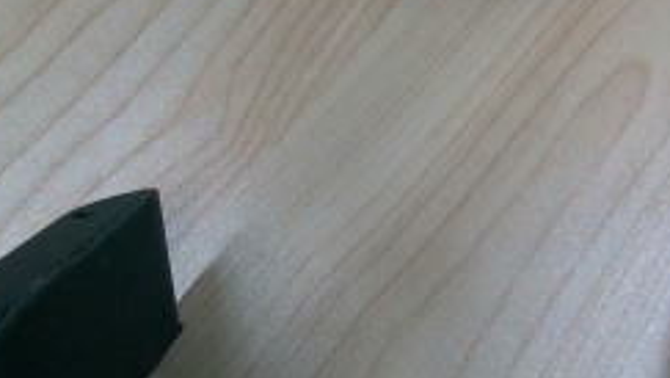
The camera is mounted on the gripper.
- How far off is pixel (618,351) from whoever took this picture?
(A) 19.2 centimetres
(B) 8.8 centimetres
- B
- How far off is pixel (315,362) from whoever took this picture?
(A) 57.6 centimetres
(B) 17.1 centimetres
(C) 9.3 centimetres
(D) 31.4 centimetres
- C
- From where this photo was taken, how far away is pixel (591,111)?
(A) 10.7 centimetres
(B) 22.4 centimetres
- A
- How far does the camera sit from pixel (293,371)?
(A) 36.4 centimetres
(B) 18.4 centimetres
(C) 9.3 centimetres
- C
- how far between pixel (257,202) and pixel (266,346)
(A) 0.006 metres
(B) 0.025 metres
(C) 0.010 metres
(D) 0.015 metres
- B
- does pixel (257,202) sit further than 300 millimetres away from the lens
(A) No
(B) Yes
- A
